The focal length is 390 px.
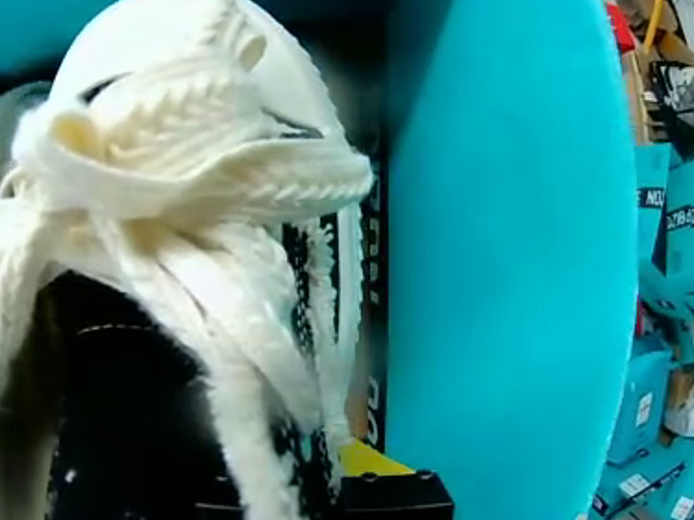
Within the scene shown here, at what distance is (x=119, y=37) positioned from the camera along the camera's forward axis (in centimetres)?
8.0

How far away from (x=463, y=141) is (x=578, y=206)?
0.053 metres

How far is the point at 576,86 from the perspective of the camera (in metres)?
0.071

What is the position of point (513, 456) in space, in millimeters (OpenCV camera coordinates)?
(49, 56, 95)

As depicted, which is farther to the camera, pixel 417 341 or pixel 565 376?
pixel 417 341

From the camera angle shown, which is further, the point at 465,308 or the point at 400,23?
the point at 400,23

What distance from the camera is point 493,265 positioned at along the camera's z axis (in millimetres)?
110

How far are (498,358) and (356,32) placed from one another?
17.9 centimetres

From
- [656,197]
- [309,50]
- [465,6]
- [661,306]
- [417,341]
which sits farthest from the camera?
[661,306]

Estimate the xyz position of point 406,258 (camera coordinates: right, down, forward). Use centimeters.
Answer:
(2.5, -0.1, 16.6)

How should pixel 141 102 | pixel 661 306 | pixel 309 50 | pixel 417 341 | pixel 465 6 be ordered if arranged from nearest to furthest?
pixel 141 102 < pixel 465 6 < pixel 417 341 < pixel 309 50 < pixel 661 306

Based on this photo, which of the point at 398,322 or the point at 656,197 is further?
the point at 656,197

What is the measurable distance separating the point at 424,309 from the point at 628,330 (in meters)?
0.093

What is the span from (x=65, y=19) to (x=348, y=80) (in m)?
0.152

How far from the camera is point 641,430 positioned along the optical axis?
95.3 cm

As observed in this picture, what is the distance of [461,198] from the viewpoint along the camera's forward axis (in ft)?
0.410

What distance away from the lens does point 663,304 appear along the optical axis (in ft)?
2.908

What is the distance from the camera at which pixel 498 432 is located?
104mm

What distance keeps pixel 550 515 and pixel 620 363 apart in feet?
0.157

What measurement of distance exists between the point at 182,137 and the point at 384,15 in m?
0.158

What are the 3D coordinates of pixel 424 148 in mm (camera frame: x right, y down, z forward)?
(30, -44, 147)

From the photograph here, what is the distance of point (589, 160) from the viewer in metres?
0.071

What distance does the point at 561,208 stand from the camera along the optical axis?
8.1 centimetres
